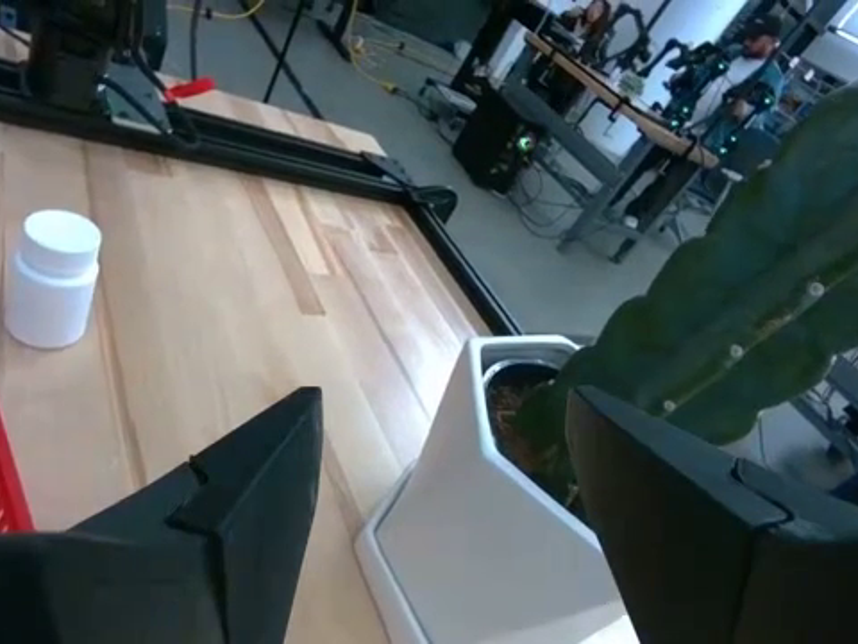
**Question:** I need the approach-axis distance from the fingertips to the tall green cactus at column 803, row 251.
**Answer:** 89 millimetres from the fingertips.

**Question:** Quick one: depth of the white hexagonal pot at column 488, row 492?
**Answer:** That's 232 millimetres.

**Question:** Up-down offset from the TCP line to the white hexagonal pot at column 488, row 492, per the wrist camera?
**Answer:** Move 91 millimetres down.

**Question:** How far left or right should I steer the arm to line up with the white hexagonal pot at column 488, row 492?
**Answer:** 23 millimetres to the right, roughly.

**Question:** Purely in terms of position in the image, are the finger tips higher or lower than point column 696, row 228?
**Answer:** The finger tips are lower in the image.

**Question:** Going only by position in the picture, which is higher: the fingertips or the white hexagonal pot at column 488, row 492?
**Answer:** In the picture, the fingertips appear higher than the white hexagonal pot at column 488, row 492.

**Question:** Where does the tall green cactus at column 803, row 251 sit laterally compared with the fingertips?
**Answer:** 120 millimetres to the right, approximately.

